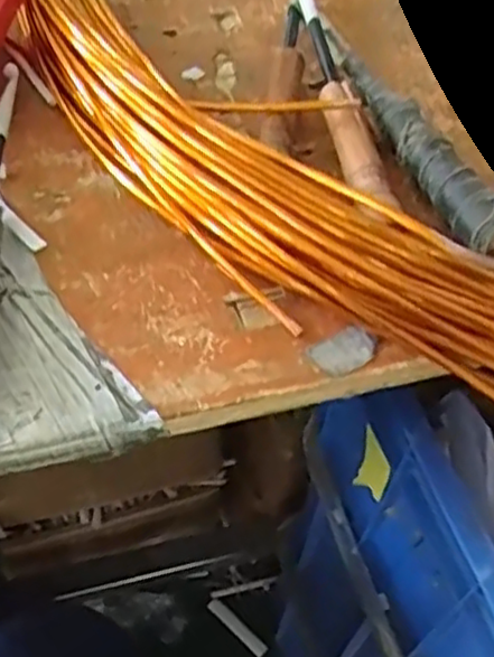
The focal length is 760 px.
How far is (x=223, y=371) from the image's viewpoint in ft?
1.313

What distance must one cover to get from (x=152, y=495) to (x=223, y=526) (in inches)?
5.17

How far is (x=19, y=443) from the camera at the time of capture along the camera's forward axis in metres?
0.363

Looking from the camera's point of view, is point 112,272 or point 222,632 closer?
point 112,272

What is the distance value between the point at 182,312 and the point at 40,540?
656 millimetres

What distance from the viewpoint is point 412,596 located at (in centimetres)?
55.8

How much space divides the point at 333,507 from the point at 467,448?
0.497 ft

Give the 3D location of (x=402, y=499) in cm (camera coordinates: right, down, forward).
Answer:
(11.2, 12.4, 55.5)

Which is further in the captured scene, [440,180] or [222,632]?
[222,632]

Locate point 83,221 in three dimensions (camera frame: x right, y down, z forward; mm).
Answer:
(-99, -64, 463)

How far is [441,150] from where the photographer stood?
0.485 metres

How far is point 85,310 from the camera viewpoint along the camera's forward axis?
42.0 centimetres

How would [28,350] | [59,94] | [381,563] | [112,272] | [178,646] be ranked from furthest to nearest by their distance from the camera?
[178,646] > [381,563] > [59,94] > [112,272] > [28,350]

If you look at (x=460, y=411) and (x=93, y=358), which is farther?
(x=460, y=411)

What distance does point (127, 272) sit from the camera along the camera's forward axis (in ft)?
1.443

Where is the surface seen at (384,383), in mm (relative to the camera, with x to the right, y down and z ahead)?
(73, 30, 415)

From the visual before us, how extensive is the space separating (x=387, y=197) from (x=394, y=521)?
0.816 ft

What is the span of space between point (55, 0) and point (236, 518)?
2.388 ft

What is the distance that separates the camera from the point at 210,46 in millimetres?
594

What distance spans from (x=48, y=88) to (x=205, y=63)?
0.383 feet

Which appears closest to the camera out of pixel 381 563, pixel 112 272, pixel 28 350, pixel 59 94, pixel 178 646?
pixel 28 350

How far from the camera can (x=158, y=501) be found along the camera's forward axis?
3.318 ft

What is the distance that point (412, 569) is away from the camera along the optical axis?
557 millimetres
